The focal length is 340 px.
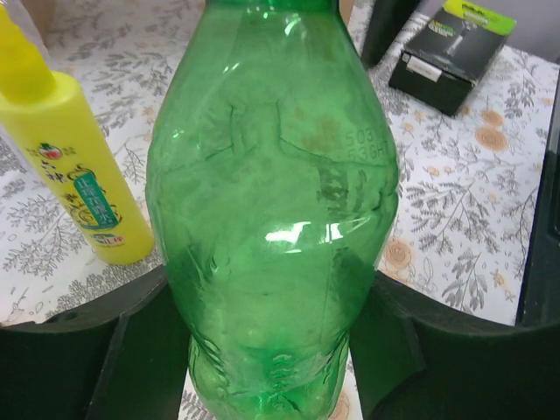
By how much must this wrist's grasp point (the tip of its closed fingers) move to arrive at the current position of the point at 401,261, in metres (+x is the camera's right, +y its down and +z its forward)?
(0.121, 0.027, 0.170)

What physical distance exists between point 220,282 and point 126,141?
34.2 centimetres

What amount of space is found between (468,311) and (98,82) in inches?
18.45

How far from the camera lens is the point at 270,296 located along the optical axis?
72mm

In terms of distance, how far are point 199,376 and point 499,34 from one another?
55.9 cm

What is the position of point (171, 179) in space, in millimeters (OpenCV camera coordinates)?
(-20, -7, 69)

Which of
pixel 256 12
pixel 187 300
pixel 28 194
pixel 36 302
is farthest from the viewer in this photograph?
pixel 28 194

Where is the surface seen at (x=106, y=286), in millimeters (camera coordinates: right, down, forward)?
(-139, 61, 283)

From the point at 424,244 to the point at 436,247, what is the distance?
11mm

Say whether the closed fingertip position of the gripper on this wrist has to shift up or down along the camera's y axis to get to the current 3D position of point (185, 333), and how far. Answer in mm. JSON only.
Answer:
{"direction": "down", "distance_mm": 23}

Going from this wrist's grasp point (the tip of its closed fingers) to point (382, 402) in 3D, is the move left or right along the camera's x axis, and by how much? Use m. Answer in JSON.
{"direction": "right", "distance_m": 0.030}

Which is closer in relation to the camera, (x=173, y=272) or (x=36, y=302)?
(x=173, y=272)

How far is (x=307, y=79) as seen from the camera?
6.5 centimetres

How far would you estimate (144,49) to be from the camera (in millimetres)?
452

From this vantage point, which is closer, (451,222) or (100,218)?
(100,218)

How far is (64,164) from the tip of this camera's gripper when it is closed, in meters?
0.13

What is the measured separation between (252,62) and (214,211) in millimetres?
29

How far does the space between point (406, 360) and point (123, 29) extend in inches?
21.48

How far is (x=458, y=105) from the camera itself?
1.366 ft

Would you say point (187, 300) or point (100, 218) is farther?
point (100, 218)

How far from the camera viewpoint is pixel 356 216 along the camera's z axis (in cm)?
7.1

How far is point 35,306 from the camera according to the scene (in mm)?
270

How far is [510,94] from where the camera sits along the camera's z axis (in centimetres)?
47.1

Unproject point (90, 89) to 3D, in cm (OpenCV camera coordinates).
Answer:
(-21.7, -14.7, 40.4)

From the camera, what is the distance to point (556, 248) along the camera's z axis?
1.140ft

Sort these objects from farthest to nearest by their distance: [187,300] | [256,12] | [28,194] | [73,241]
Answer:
[28,194] → [73,241] → [187,300] → [256,12]

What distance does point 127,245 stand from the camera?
0.27 m
